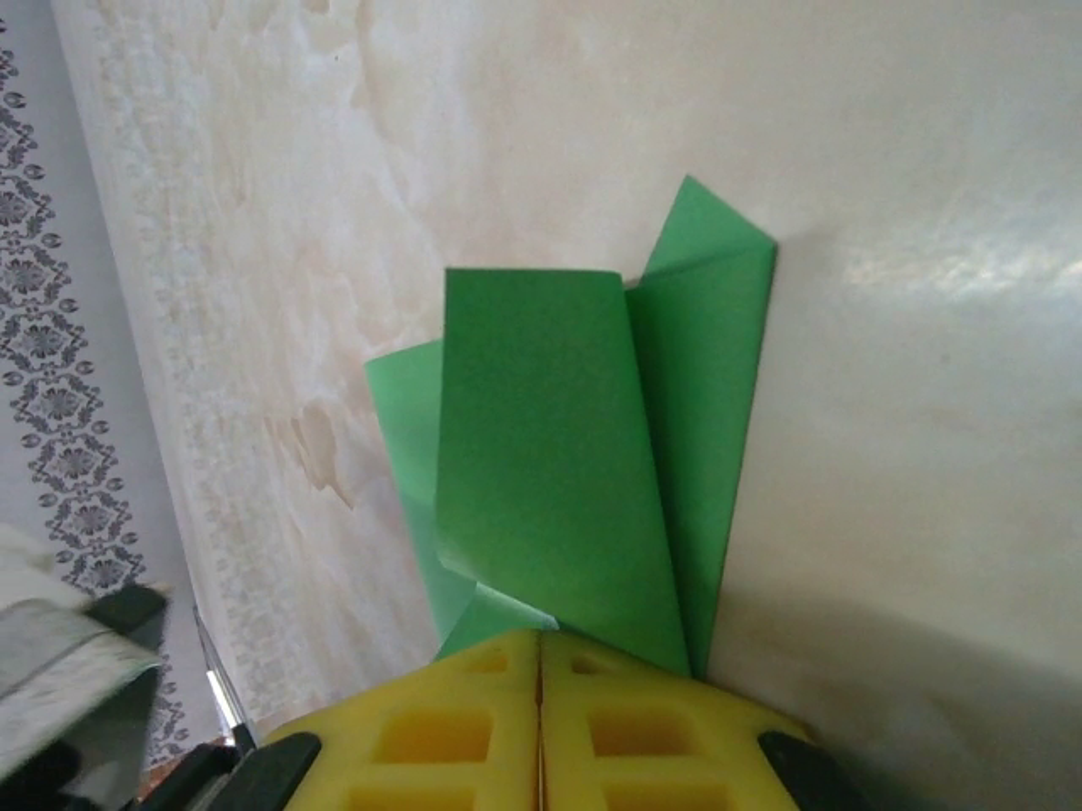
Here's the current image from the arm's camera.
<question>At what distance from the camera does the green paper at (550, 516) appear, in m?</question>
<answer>0.068</answer>
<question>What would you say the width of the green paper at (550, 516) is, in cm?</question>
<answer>2.2</answer>
